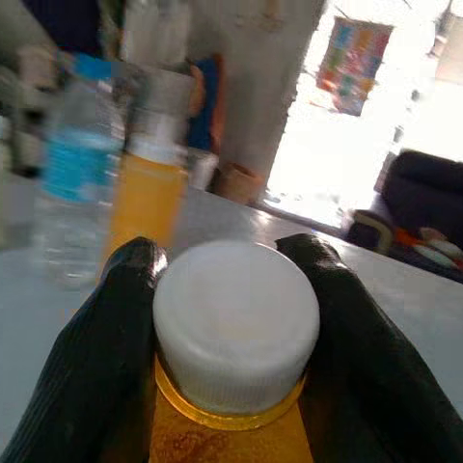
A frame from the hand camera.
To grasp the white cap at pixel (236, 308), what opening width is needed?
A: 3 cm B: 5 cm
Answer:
A
